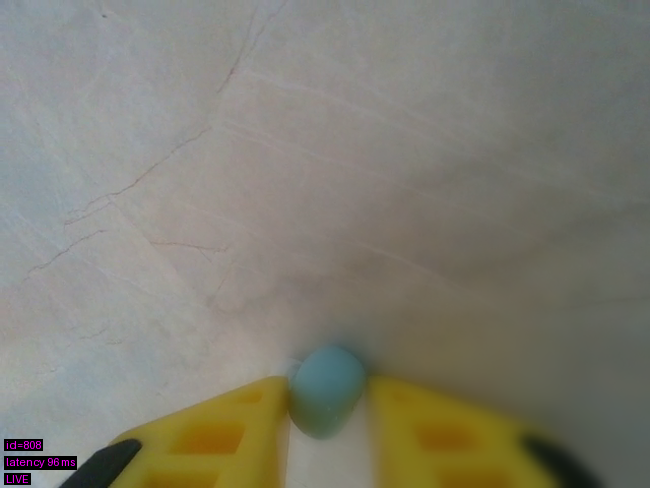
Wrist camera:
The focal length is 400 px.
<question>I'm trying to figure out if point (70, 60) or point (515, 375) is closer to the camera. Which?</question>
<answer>point (515, 375)</answer>
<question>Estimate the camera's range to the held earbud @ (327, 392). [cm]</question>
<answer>about 8.5 centimetres</answer>
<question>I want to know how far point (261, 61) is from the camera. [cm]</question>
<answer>about 7.0 centimetres</answer>
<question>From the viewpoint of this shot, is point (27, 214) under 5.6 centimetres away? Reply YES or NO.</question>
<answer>NO</answer>
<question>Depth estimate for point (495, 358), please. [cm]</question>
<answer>about 7.3 centimetres</answer>
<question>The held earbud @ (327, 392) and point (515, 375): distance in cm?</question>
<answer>about 3.7 centimetres</answer>
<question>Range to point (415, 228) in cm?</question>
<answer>about 7.0 centimetres</answer>
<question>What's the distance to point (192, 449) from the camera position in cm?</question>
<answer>about 7.1 centimetres</answer>
